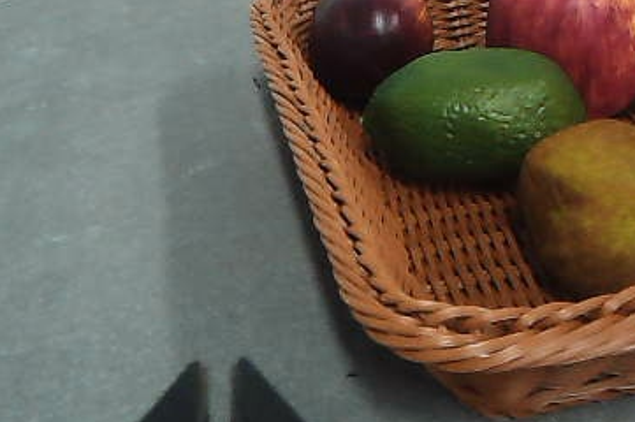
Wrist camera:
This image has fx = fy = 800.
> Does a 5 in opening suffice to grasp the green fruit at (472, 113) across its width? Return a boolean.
True
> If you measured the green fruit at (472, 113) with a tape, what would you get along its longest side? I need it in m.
around 0.087 m
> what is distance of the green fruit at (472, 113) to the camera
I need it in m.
Looks like 0.307 m.
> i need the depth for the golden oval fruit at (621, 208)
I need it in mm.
Roughly 246 mm.
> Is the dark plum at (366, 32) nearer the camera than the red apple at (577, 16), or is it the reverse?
The red apple is closest.
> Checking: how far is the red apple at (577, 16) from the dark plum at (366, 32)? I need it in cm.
9.3 cm or so.
